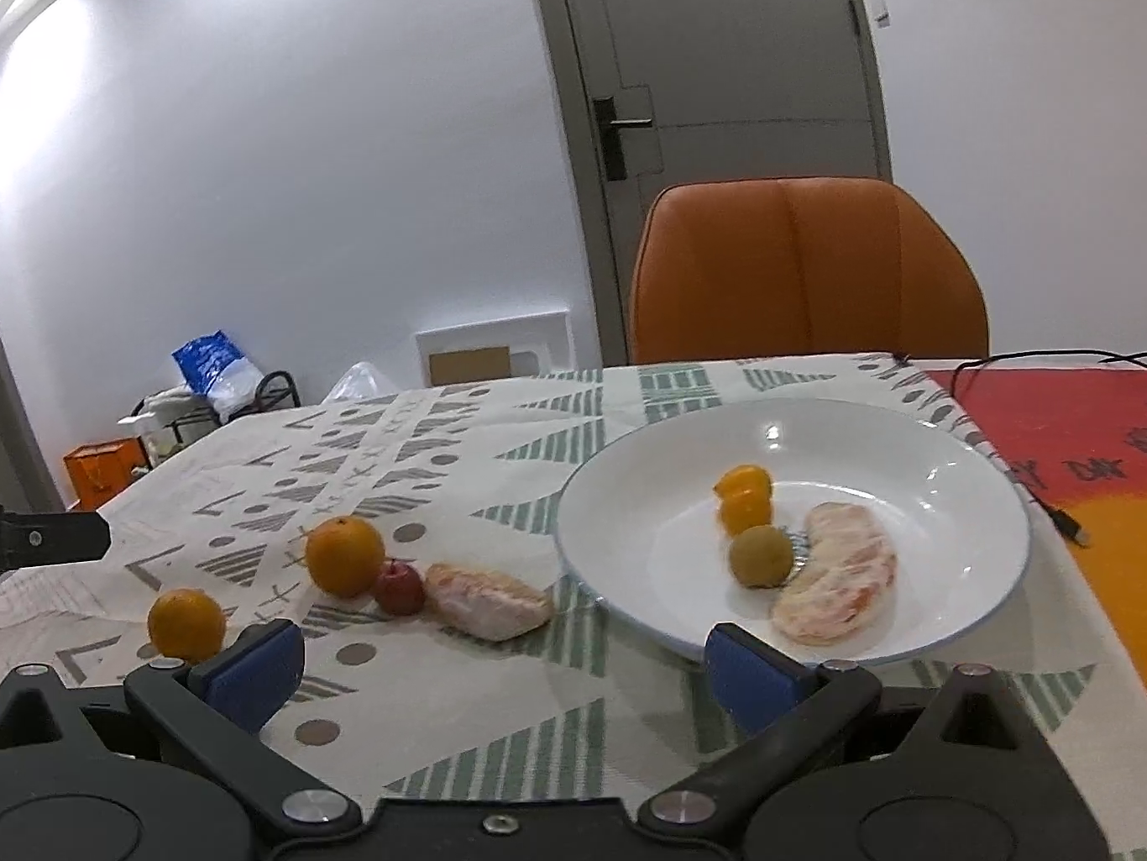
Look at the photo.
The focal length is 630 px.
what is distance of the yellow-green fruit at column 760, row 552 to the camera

234 millimetres.

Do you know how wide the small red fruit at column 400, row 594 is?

25 millimetres.

